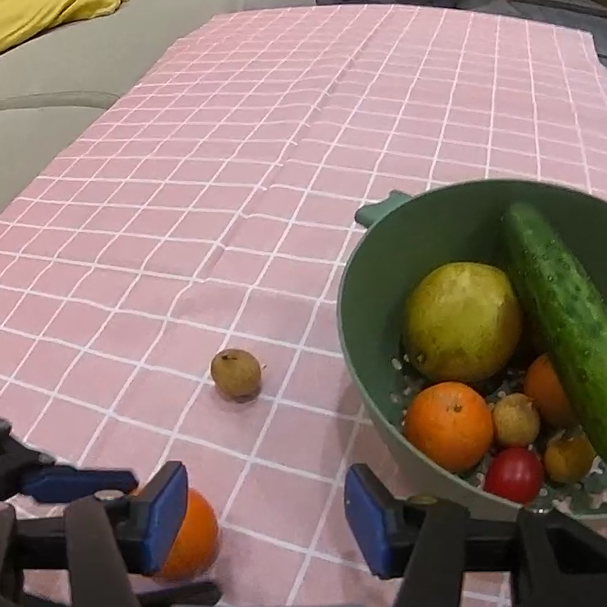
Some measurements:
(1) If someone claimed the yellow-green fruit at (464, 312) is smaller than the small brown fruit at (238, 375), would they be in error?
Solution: Yes.
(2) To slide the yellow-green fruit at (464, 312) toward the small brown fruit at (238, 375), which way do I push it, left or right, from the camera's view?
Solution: Left.
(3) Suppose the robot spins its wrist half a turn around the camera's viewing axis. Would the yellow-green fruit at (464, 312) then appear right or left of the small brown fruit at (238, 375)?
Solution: Left.
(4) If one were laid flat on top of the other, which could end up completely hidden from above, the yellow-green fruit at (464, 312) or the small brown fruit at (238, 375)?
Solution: The small brown fruit.
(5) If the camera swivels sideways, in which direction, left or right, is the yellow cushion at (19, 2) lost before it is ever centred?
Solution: Right.
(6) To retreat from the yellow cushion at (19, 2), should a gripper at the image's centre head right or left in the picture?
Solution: Right.
